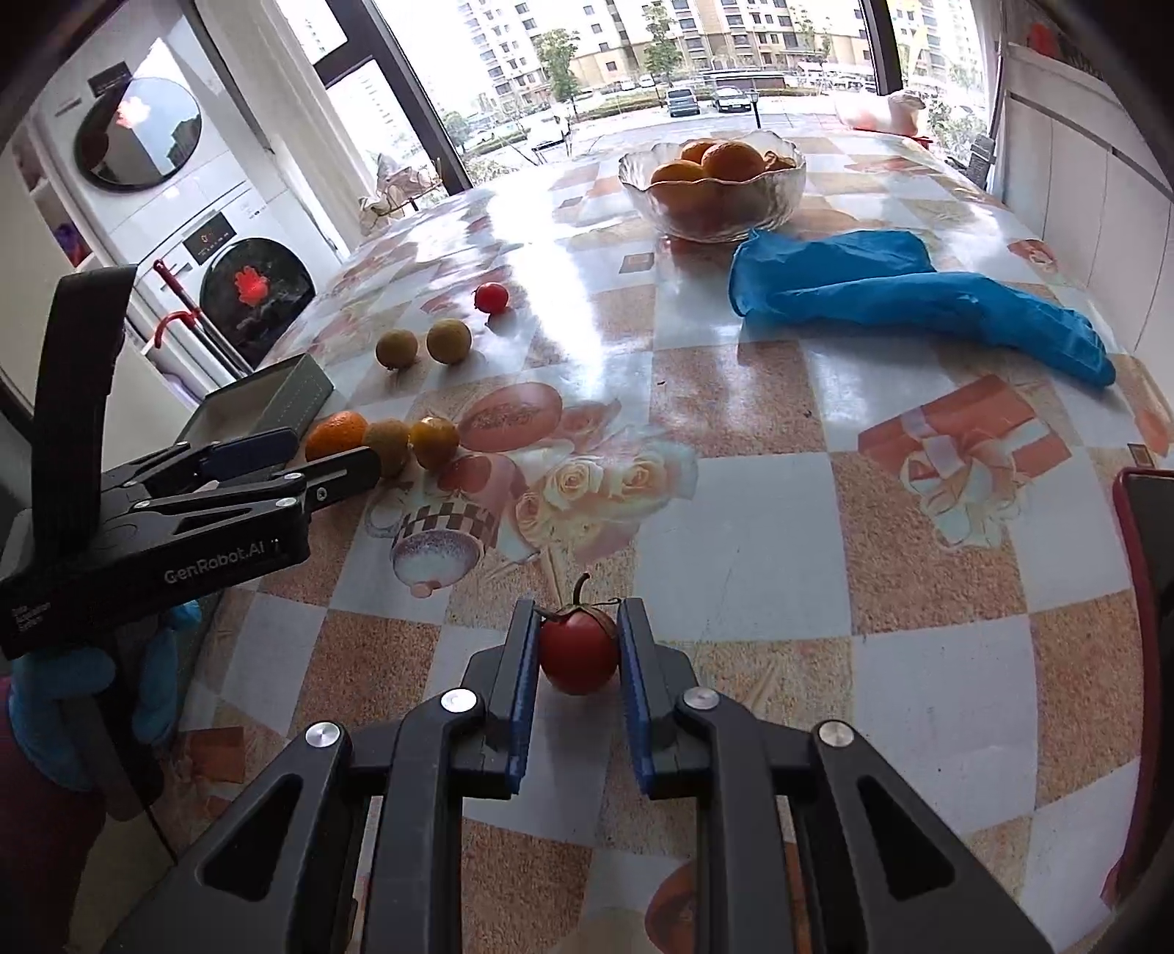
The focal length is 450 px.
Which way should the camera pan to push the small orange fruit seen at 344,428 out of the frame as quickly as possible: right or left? right
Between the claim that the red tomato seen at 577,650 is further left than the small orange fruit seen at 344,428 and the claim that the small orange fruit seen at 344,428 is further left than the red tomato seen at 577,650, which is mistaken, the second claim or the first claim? the first claim
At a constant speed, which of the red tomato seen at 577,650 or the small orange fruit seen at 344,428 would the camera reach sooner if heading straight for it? the red tomato
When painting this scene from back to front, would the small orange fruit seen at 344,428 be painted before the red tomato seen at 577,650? yes
